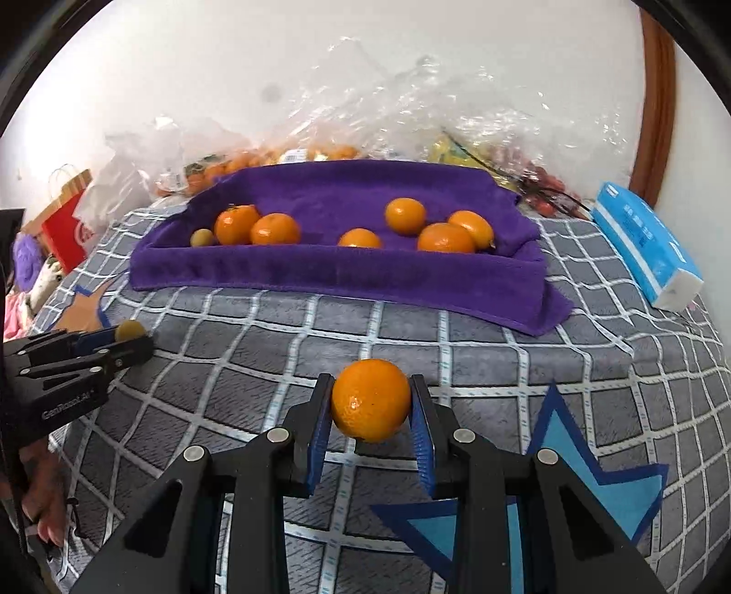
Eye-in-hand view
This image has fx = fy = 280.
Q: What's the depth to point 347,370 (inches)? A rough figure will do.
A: I'd say 4 inches.
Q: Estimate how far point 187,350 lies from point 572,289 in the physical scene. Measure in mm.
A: Close to 296 millimeters.
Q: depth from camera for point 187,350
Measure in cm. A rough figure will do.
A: Looks like 16 centimeters.
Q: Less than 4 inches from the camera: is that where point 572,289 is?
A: no
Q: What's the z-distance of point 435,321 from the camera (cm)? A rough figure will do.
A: It's about 17 centimeters away.
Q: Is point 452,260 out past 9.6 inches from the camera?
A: no
